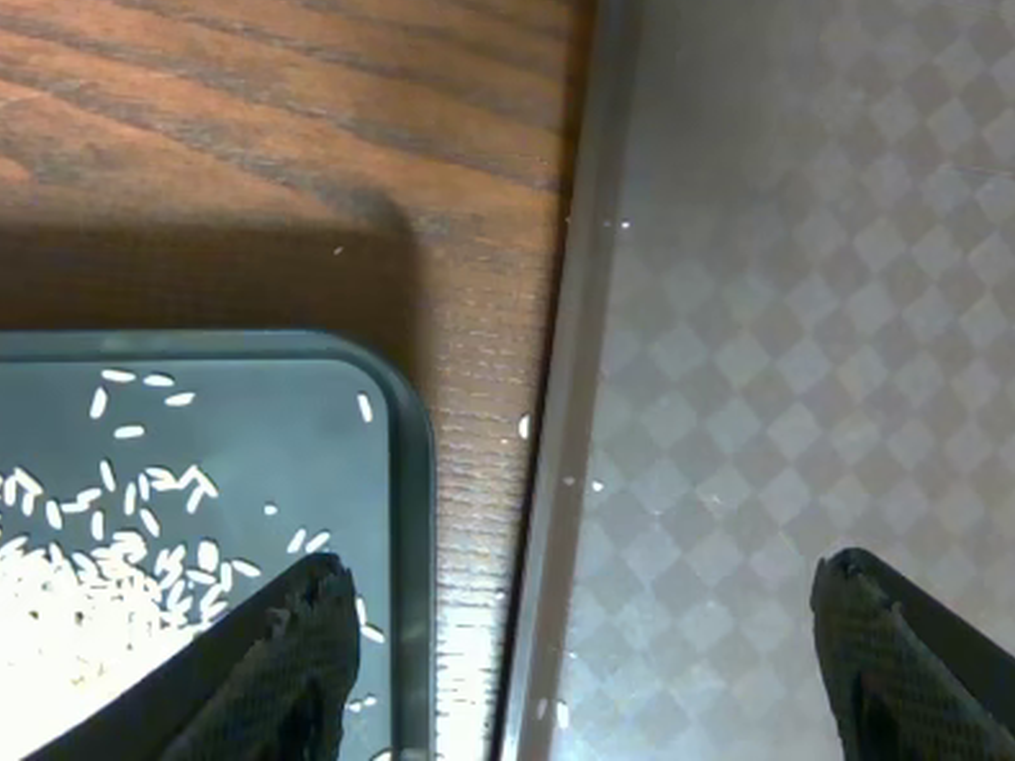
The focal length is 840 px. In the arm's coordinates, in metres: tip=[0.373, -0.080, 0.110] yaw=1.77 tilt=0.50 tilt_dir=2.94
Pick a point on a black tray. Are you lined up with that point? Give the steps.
Black tray: pixel (273, 430)
Where the gripper would land: (478, 432)
Error right in the image ≈ -0.049 m
Error up in the image ≈ 0.002 m
Image right, in the arm's axes = (cos(yaw), sin(yaw)) = (cos(1.77), sin(1.77)) = (-0.198, 0.980)
Image up, in the arm's axes = (-sin(yaw), cos(yaw)) = (-0.980, -0.198)
Move = error right · image right + error up · image up = -0.049 · (-0.198, 0.980) + 0.002 · (-0.980, -0.198) = (0.008, -0.048) m
New position = tip + move = (0.373, -0.080) + (0.008, -0.048) = (0.381, -0.128) m
Length of the move = √(0.008² + (-0.048)²) = 0.049 m
Lined up (within 0.02 m)? 0.049 ≥ 0.02, so no
